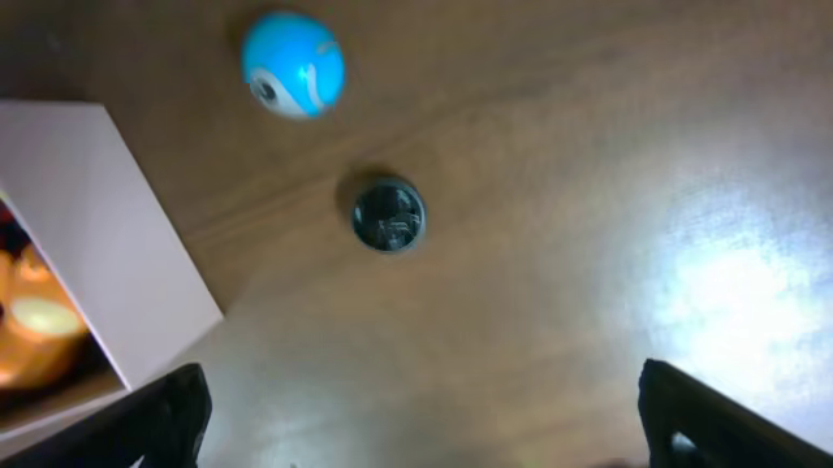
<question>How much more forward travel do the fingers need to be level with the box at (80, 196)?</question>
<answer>The box at (80, 196) is 17.9 cm ahead.</answer>
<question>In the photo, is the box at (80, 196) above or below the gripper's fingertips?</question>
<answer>In the photo, the box at (80, 196) is above the gripper's fingertips.</answer>
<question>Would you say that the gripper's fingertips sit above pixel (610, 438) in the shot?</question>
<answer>Yes.</answer>
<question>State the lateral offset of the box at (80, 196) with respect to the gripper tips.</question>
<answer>About 21.4 cm left, I think.</answer>
